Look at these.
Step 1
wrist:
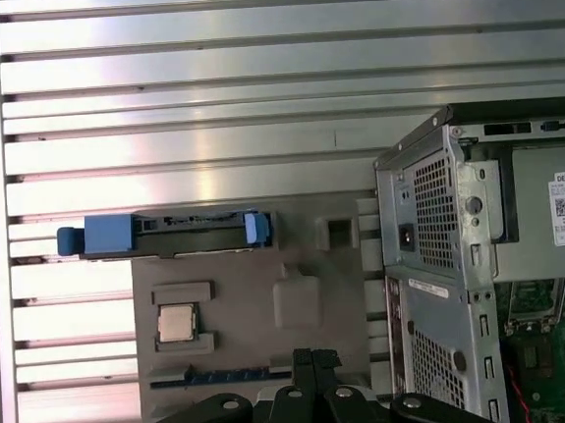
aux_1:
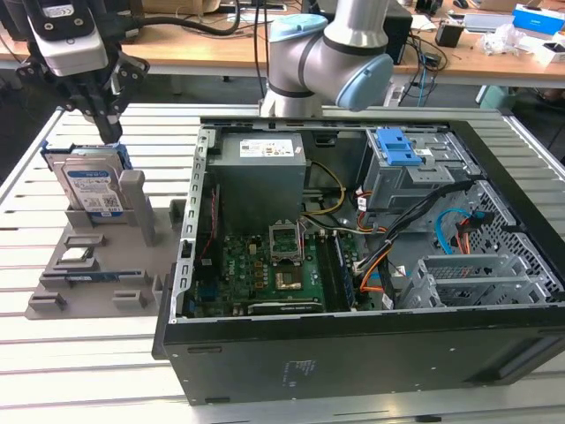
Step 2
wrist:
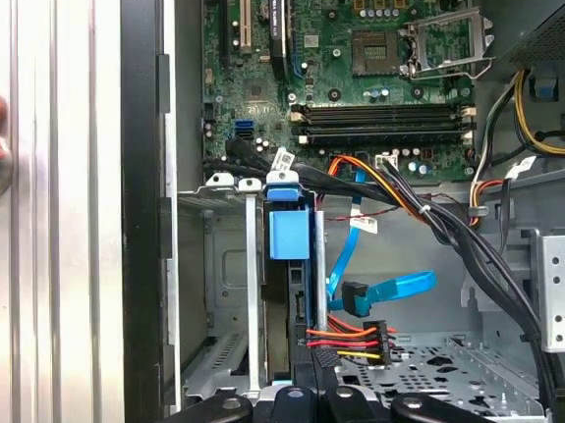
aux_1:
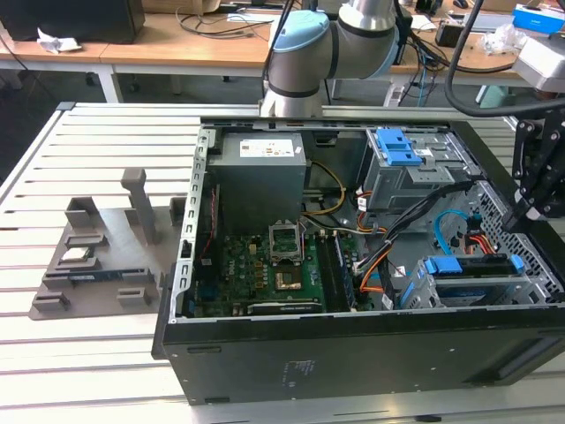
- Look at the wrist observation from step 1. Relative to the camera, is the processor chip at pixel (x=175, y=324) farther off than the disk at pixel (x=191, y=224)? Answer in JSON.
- {"result": true}
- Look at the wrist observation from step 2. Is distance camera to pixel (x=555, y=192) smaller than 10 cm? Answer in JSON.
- {"result": false}
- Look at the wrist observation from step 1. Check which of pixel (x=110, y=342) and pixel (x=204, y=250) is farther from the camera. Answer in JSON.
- {"result": "pixel (x=110, y=342)"}
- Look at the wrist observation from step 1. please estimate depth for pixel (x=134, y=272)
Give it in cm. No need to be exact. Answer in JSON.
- {"result_cm": 37}
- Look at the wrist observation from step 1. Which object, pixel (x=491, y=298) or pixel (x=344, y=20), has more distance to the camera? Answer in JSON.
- {"result": "pixel (x=344, y=20)"}
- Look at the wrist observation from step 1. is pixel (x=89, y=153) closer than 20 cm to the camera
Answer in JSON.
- {"result": false}
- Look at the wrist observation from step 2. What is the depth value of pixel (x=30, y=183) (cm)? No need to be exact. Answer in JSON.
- {"result_cm": 38}
